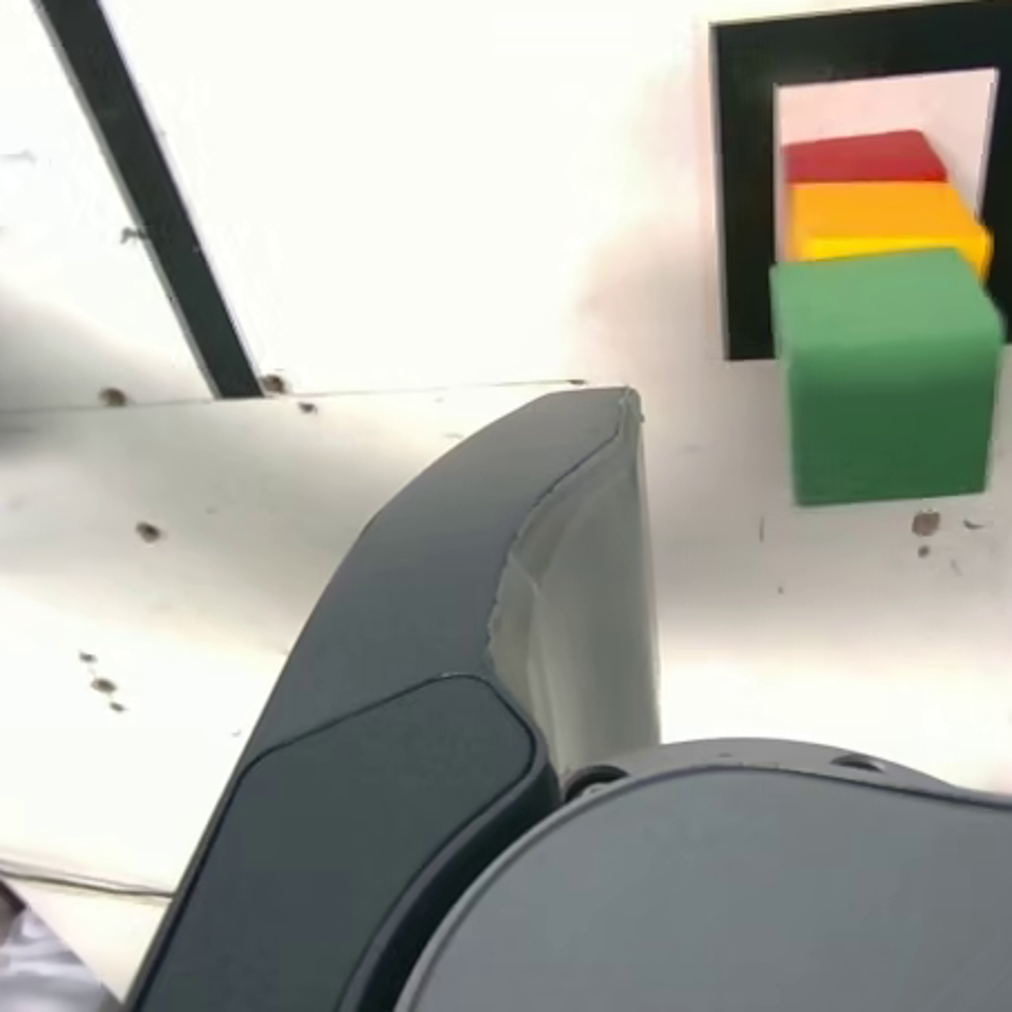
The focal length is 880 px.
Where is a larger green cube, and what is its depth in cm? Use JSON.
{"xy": [888, 369], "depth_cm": 16.7}
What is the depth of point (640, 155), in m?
0.262
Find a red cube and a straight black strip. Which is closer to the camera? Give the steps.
Red cube: pixel (865, 157), depth ~ 23.9 cm
Straight black strip: pixel (135, 157), depth ~ 27.0 cm
Compare the depths: 23.9 < 27.0
Closer: red cube
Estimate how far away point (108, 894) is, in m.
0.556
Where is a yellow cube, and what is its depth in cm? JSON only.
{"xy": [883, 220], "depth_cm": 20.3}
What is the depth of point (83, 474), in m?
0.349
